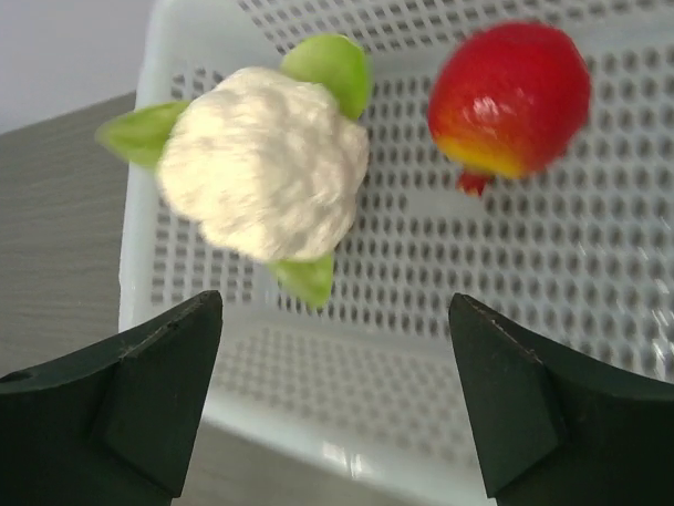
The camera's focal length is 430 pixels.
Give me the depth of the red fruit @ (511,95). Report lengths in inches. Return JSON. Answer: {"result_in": 7.5}
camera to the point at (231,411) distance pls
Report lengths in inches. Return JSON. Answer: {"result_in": 9.2}
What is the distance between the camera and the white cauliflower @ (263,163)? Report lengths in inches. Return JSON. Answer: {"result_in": 8.1}
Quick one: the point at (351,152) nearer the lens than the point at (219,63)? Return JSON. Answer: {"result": true}
